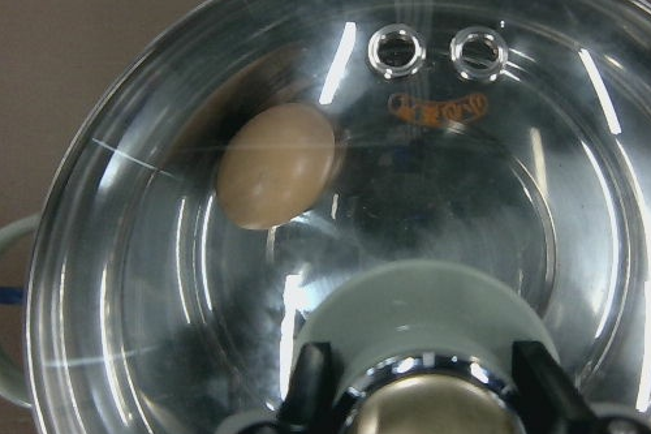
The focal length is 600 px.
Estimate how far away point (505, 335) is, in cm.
14.7
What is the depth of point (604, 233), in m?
0.252
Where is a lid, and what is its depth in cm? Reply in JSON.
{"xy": [534, 130], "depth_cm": 24.7}
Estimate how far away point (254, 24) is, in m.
0.193
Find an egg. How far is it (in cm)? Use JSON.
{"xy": [276, 163], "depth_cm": 24.6}
